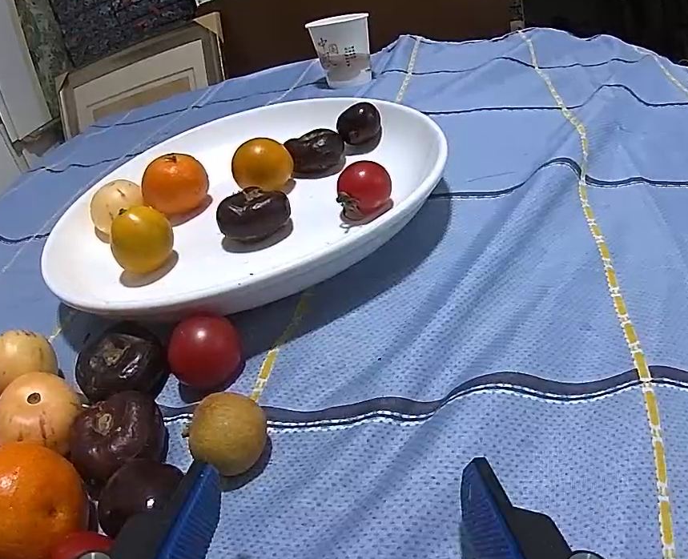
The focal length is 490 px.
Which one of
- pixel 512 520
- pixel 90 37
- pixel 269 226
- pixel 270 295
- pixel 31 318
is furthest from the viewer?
pixel 90 37

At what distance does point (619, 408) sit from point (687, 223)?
14.5cm

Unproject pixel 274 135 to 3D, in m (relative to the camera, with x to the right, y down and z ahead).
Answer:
(-0.056, -0.118, 0.390)

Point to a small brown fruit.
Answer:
(228, 432)

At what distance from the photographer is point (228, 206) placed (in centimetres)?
26.5

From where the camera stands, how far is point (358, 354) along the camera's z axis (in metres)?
0.196

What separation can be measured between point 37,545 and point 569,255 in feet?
0.822

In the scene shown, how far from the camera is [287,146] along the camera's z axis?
330 mm

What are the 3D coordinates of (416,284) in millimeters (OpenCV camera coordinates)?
(33, 2, 224)

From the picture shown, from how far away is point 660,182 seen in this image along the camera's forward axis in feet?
0.868

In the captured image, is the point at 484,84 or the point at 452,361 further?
the point at 484,84

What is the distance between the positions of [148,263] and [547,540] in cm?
24.1

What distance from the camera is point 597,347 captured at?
0.568ft

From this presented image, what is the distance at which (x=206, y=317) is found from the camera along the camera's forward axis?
0.647ft

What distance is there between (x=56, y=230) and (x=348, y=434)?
0.248 m

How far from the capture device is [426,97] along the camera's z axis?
469mm

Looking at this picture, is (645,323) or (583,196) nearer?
(645,323)

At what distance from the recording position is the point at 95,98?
4.754 ft
